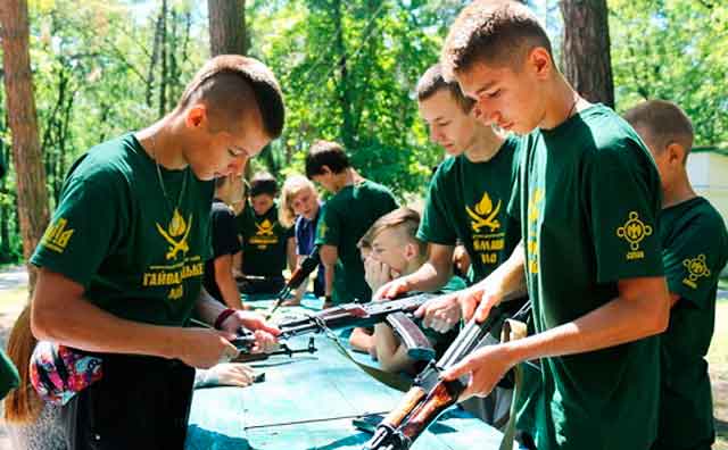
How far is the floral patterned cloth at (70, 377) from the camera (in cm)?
206.1
